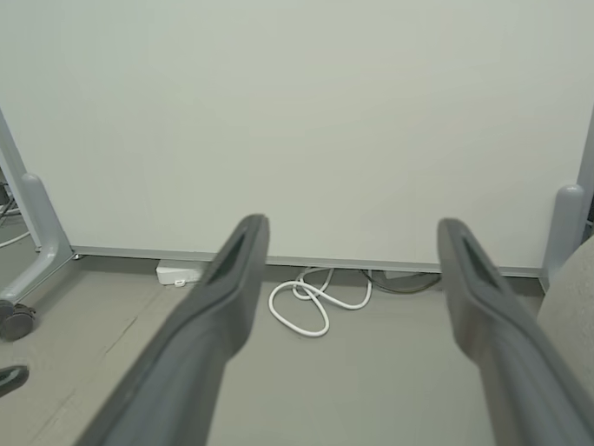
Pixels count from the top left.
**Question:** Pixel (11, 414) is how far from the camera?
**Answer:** Looks like 69.5 centimetres.

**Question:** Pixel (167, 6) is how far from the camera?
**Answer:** Looks like 62.0 centimetres.

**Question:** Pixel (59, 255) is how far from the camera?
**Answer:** Looks like 92.5 centimetres.

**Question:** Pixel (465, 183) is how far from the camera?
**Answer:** Looks like 64.3 centimetres.

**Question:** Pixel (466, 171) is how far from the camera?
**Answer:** Looks like 63.1 centimetres.

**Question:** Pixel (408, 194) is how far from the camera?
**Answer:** Looks like 67.7 centimetres.

